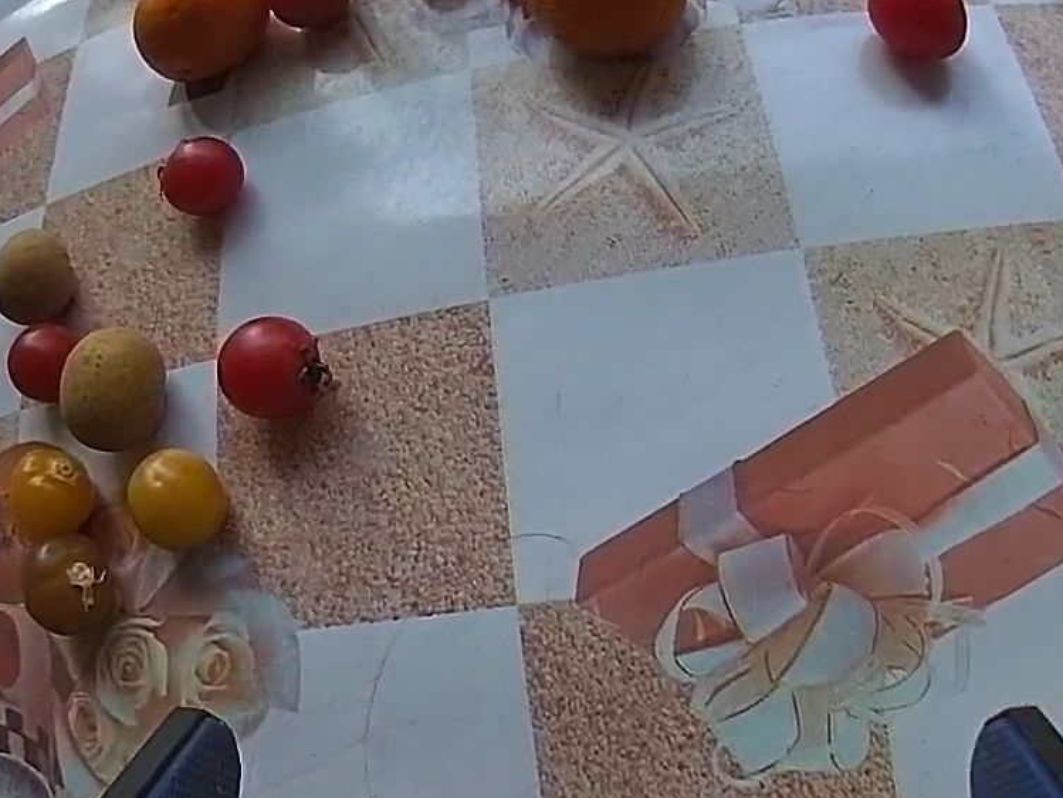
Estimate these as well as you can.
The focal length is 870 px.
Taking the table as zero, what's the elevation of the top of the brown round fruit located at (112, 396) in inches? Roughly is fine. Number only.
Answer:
1
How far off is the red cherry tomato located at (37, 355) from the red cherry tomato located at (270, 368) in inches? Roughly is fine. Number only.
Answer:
3
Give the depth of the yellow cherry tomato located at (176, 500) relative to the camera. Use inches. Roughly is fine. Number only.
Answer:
6
